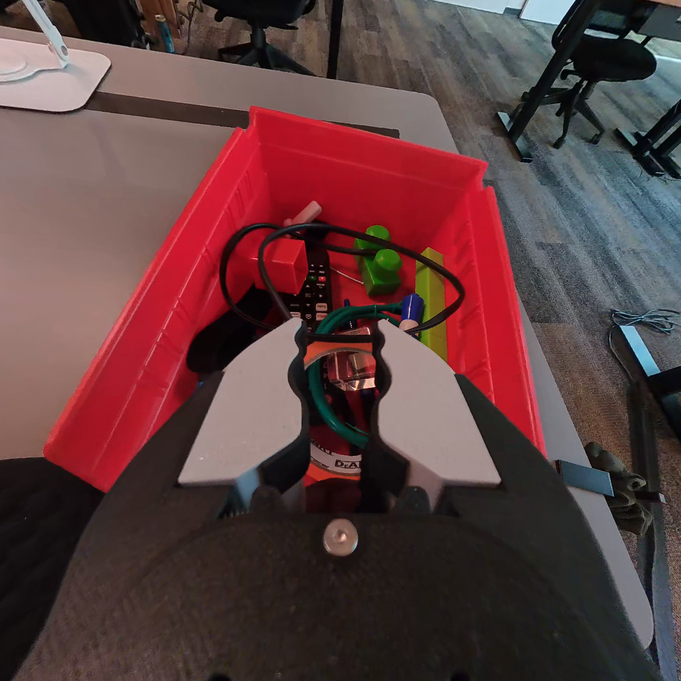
Prompt: What's the range from the camera to the surface at (105, 582)? Reply in plain English.
Response: The distance from the camera to the surface at (105, 582) is 0.047 metres.

Prompt: What's the range from the camera to the surface at (11, 225)? Reply in plain English.
Response: The distance from the camera to the surface at (11, 225) is 0.273 metres.

Prompt: What's the range from the camera to the surface at (144, 200)? Reply in plain English.
Response: The distance from the camera to the surface at (144, 200) is 0.313 metres.

Prompt: What's the range from the camera to the surface at (188, 314)? Reply in plain English.
Response: The distance from the camera to the surface at (188, 314) is 0.188 metres.

Prompt: What's the range from the camera to the surface at (679, 138)? Reply in plain English.
Response: The distance from the camera to the surface at (679, 138) is 2.008 metres.

Prompt: What's the range from the camera to the surface at (617, 93)? Reply in plain English.
Response: The distance from the camera to the surface at (617, 93) is 2.642 metres.

Prompt: Find the distance between the surface at (69, 384) and the camera. Reply in plain English.
Response: From the lens, the surface at (69, 384) is about 0.216 metres away.

Prompt: Calculate the distance from the surface at (105, 582) to the surface at (69, 384). Reply in plain English.
Response: The direct distance between the surface at (105, 582) and the surface at (69, 384) works out to 0.236 metres.

